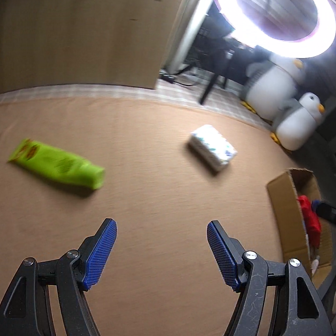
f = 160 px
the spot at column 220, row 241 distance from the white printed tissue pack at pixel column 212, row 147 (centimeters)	19.0
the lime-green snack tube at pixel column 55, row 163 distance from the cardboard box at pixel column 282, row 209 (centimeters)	37.6
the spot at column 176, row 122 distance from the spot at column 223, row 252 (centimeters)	25.6
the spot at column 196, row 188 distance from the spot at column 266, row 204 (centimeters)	15.8
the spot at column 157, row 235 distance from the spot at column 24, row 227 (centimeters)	17.0
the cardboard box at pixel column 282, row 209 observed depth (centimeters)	24.9
